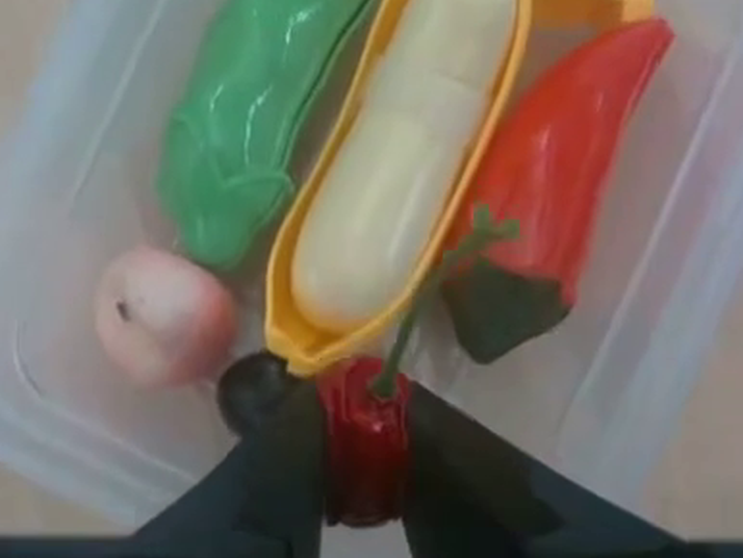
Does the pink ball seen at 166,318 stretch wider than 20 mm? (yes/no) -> yes
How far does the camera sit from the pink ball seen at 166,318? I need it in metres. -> 0.13 m
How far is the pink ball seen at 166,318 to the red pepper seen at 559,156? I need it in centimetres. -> 9 cm
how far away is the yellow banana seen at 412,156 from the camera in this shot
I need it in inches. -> 5 in
